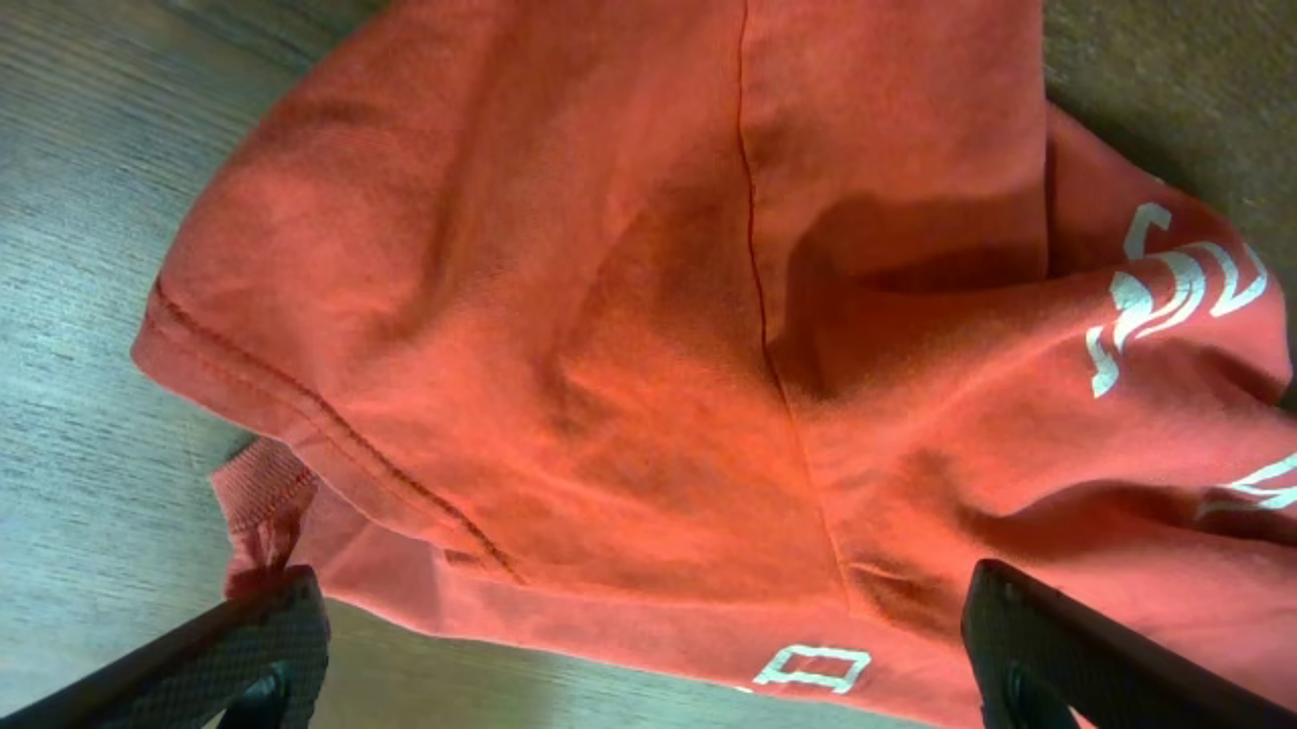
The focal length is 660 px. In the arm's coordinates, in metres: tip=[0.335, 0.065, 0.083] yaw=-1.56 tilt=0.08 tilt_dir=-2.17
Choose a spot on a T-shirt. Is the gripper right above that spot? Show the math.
T-shirt: at (710, 327)
Going straight down, the gripper lands at: (628, 367)
Error right in the image: about 0.019 m
Error up in the image: about 0.009 m
Image right, in the arm's axes = (cos(yaw), sin(yaw)) = (cos(-1.56), sin(-1.56)) = (0.011, -1.000)
Image up, in the arm's axes = (-sin(yaw), cos(yaw)) = (1.000, 0.011)
Move = error right * image right + error up * image up = 0.019 * (0.011, -1.000) + 0.009 * (1.000, 0.011) = (0.009, -0.019) m
New position = tip + move = (0.335, 0.065) + (0.009, -0.019) = (0.344, 0.046) m
Distance to move = sqrt(0.009^2 + (-0.019)^2) = 0.021 m
Lined up (within 0.02 m)? 0.021 >= 0.02, so no
